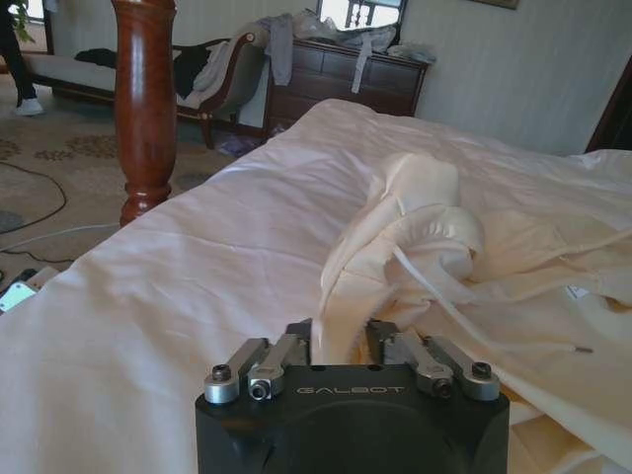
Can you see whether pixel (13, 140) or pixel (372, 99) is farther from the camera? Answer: Pixel (372, 99).
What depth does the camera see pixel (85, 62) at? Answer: 10.4 ft.
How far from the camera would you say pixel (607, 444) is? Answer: 0.7 ft.
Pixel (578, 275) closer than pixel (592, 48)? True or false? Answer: True.
